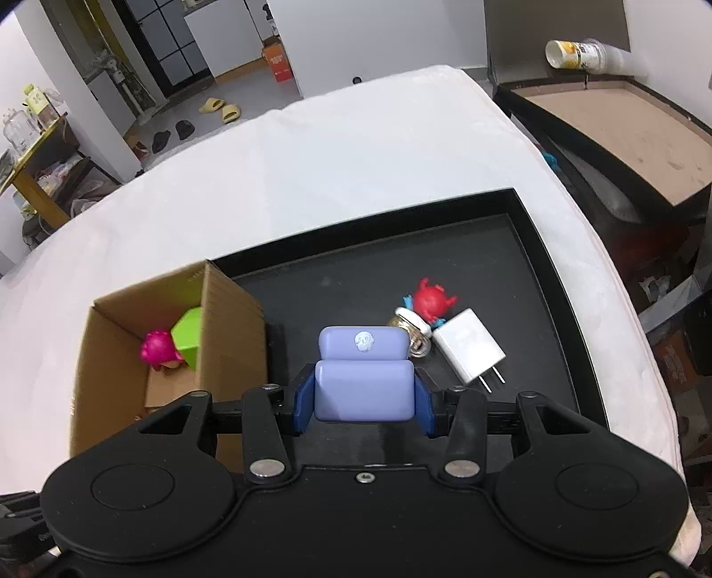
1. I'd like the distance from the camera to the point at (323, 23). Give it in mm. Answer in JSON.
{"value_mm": 982}
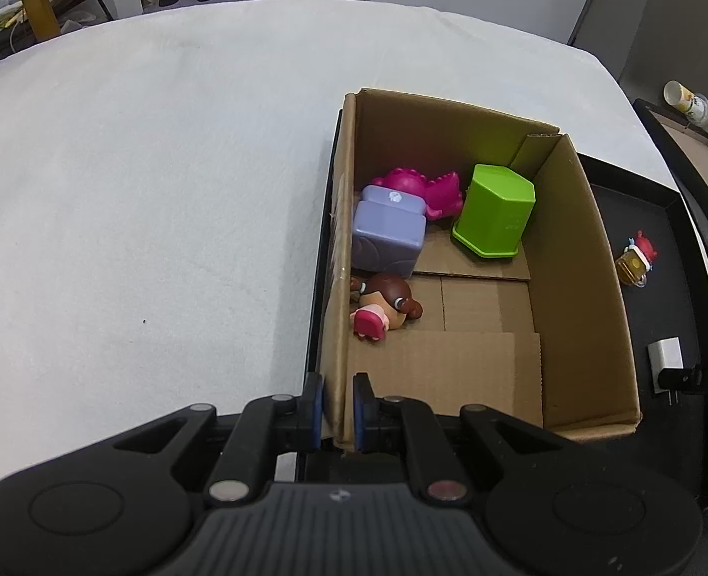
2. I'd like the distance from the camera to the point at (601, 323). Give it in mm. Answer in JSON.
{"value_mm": 167}
